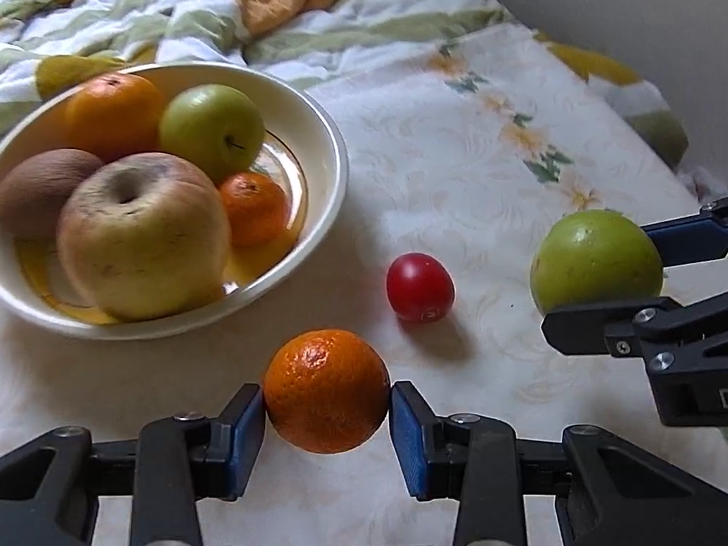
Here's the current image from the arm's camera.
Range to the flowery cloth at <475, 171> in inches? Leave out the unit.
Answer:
12.4
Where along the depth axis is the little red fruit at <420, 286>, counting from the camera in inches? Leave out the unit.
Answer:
9.3
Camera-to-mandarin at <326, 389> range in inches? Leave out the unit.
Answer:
5.5
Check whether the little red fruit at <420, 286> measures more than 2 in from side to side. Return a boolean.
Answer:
False
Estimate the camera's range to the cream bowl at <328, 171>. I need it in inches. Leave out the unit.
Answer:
10.6
